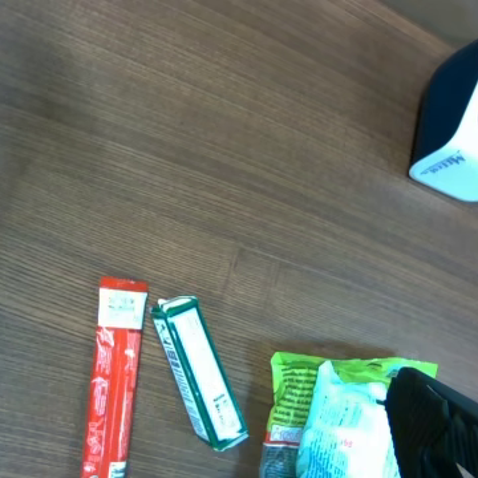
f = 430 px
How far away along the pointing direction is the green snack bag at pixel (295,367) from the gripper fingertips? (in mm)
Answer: I'd say 165 mm.
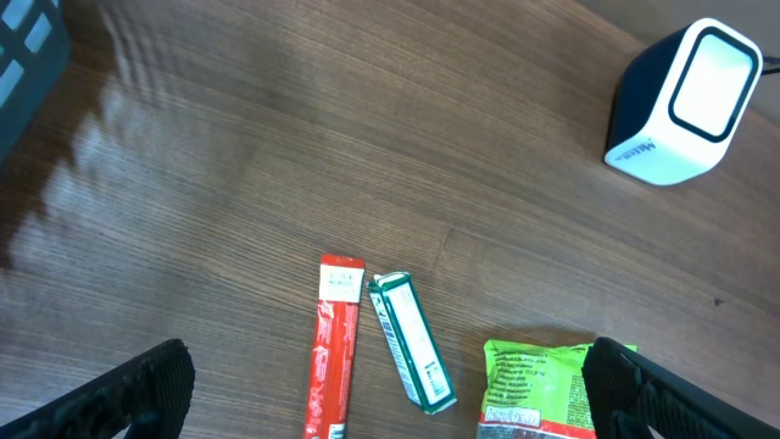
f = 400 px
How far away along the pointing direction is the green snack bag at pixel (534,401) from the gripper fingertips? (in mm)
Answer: I'd say 142 mm.
